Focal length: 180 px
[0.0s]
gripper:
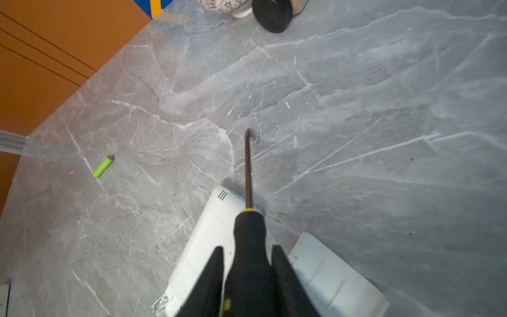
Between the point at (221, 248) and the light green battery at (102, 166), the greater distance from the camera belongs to the light green battery at (102, 166).
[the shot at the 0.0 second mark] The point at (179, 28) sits 31.7 centimeters from the camera.
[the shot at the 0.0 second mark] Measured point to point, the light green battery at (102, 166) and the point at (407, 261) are 38.5 centimeters apart.
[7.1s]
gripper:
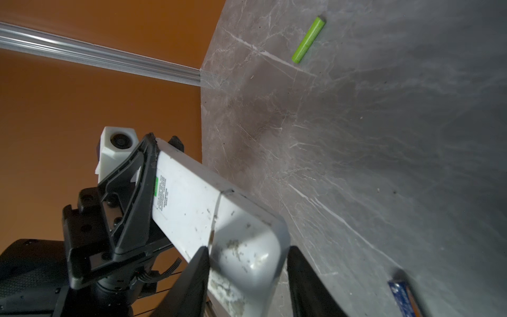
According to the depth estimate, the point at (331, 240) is 16.1 centimeters from the camera.
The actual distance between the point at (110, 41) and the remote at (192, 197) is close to 64.7 centimeters.
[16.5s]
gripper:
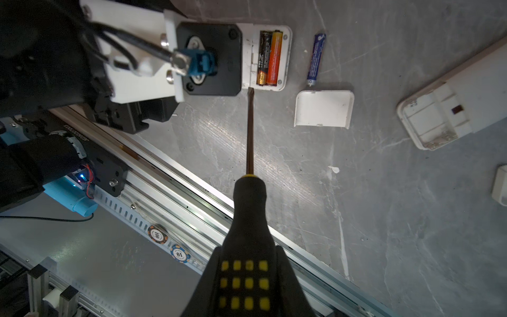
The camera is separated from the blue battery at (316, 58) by 17.3 centimeters.
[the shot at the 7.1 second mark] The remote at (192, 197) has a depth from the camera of 10.5 centimeters.
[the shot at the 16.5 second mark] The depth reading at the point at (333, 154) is 20.8 centimeters.
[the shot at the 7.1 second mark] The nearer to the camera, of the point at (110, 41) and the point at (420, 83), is the point at (420, 83).
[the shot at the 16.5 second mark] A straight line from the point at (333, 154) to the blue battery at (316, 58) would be 10.1 centimeters long.
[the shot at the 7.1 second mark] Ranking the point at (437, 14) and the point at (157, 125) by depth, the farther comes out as the point at (157, 125).
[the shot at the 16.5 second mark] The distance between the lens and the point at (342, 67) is 17.7 centimeters.
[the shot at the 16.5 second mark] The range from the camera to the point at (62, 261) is 46.8 centimeters.
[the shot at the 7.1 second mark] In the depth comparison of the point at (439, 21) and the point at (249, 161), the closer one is the point at (439, 21).
